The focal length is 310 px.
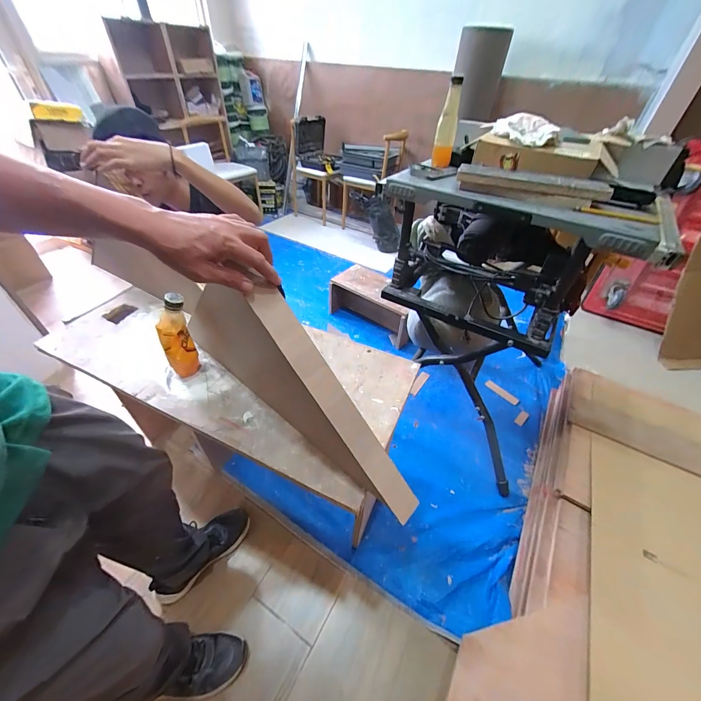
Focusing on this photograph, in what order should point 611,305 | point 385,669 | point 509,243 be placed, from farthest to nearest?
point 611,305
point 509,243
point 385,669

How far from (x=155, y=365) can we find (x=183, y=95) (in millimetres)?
2412

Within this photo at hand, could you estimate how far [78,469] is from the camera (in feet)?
1.393

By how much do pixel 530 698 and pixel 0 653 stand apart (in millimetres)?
850

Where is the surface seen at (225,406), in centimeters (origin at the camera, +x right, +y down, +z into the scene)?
(-24.0, 10.8, 59.5)

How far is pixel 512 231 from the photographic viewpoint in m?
0.894

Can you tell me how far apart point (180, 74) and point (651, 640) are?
333.7cm

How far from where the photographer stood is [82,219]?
295mm

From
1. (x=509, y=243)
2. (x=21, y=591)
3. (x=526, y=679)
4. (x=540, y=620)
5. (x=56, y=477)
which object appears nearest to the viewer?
(x=21, y=591)

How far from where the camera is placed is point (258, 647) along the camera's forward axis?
78.1 centimetres

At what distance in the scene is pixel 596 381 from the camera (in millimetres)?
1229

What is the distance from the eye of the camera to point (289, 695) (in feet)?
2.420

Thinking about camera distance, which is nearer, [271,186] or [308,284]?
[308,284]

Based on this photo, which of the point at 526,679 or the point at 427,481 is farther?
the point at 427,481

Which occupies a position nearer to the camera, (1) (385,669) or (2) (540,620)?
(2) (540,620)

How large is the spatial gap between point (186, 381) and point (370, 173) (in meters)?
2.171

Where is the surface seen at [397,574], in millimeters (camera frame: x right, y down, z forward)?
(133, 635, 876)

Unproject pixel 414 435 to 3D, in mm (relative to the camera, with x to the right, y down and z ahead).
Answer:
(252, 335, 1214)

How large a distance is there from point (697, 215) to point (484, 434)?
1616 millimetres

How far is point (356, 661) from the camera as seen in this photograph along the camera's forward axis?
783 mm

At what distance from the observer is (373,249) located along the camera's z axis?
94.06 inches

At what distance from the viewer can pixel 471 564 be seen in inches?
35.27

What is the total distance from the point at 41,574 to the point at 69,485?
114 millimetres
